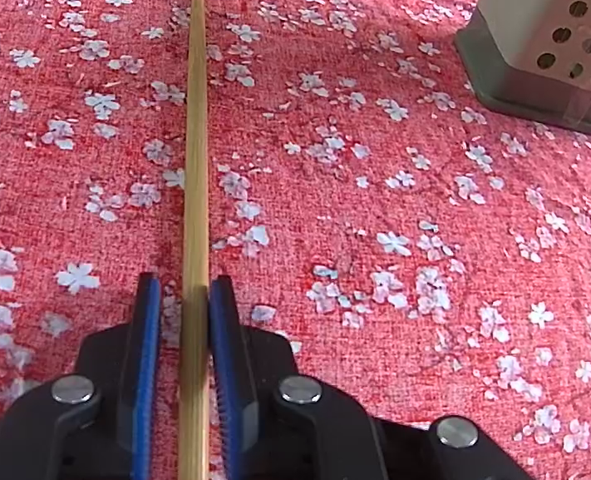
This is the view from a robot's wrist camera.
depth to the point at (221, 25) (cm)	19.4
measured distance the point at (413, 53) to the point at (221, 25) (cm)	8.7
the point at (479, 57) farther than the point at (80, 189) by (cm)	7.4
